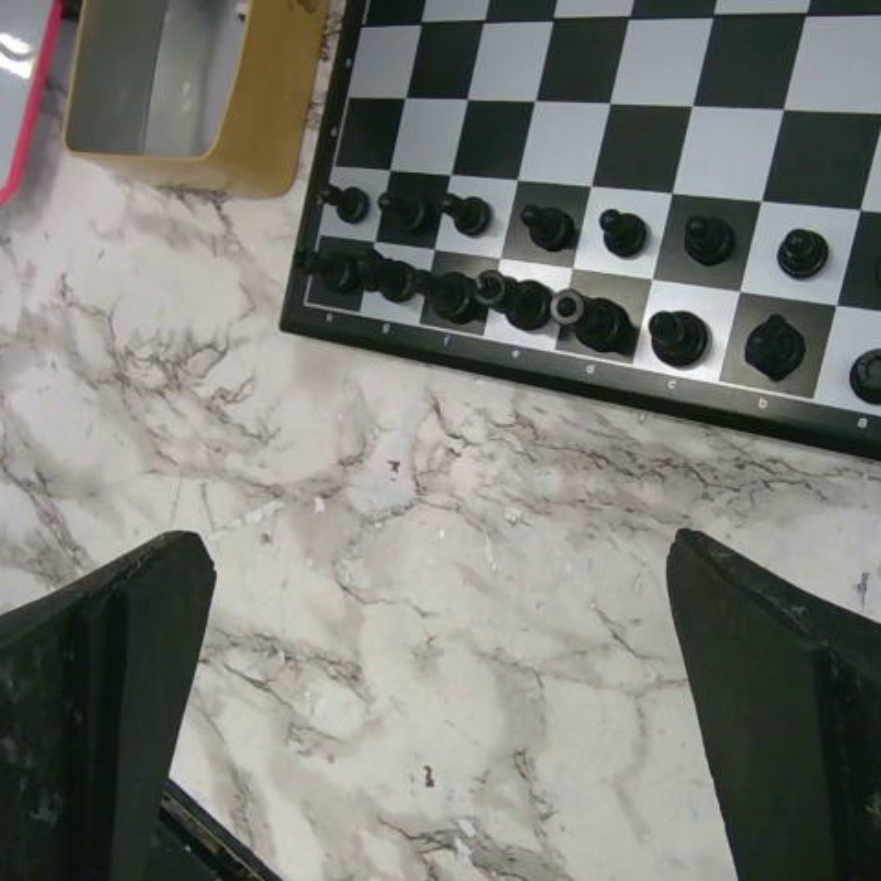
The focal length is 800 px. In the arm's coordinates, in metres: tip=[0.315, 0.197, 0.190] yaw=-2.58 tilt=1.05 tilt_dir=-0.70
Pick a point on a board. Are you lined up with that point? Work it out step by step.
Board: pixel (834, 118)
Spot straight below the gripper: (670, 533)
Offset right in the picture ~ 0.067 m
Offset up in the picture ~ 0.136 m
Picture right, in the arm's axes = (cos(yaw), sin(yaw)) = (cos(-2.58), sin(-2.58)) = (-0.846, -0.533)
Picture up, in the arm's axes = (-sin(yaw), cos(yaw)) = (0.533, -0.846)
Move = offset right * picture right + offset up * picture up = 0.067 * (-0.846, -0.533) + 0.136 * (0.533, -0.846) = (0.016, -0.151) m
Target = tip + move = (0.315, 0.197) + (0.016, -0.151) = (0.331, 0.046) m
Distance to move = sqrt(0.016**2 + (-0.151)**2) = 0.152 m
Lined up (within 0.02 m)? 0.152 >= 0.02, so no
